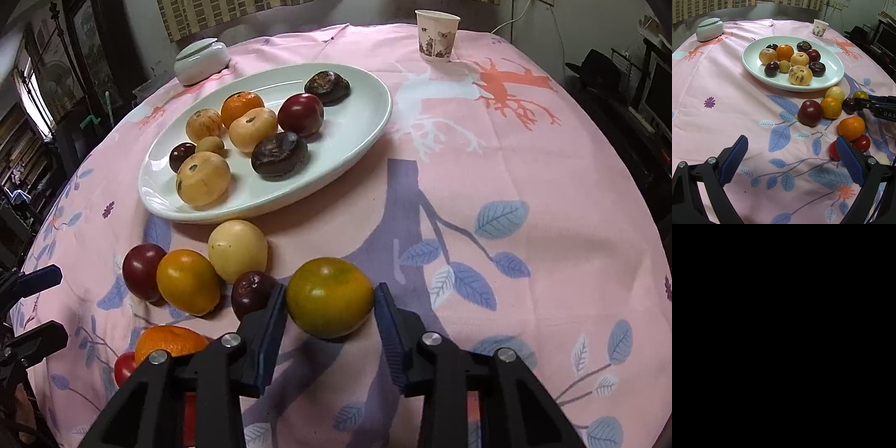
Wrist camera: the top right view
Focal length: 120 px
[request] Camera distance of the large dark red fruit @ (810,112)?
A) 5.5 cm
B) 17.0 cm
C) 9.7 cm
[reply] B
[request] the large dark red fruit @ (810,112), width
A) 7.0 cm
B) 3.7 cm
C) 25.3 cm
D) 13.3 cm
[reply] B
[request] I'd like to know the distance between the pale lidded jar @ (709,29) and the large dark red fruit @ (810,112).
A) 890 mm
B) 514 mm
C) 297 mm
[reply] B
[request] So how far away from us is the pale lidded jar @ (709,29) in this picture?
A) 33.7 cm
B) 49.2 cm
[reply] A
